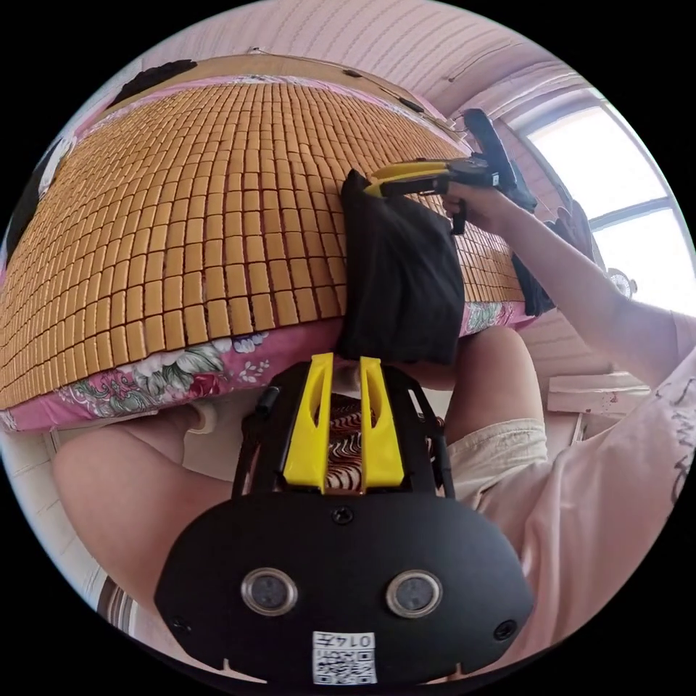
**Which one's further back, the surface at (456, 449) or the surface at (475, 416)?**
the surface at (475, 416)

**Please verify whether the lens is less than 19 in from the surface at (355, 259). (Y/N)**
Y

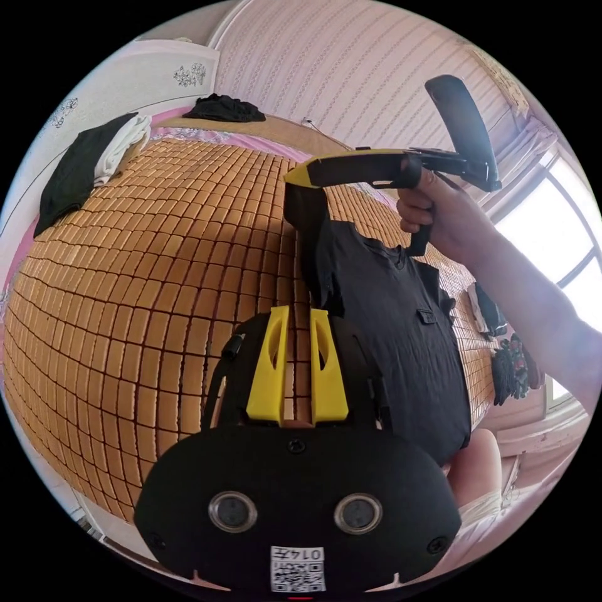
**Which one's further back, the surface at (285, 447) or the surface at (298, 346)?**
the surface at (298, 346)

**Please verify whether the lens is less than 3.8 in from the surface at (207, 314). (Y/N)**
N

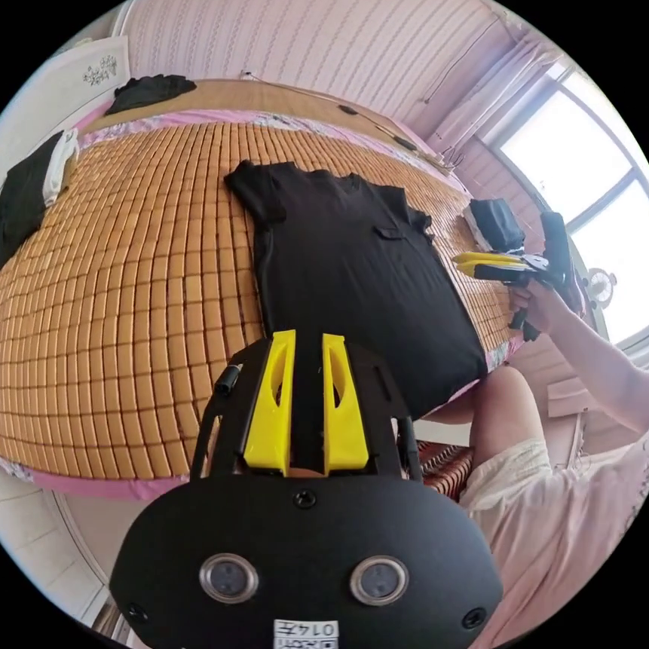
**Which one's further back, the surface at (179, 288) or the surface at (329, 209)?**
the surface at (329, 209)

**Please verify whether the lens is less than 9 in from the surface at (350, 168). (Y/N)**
N

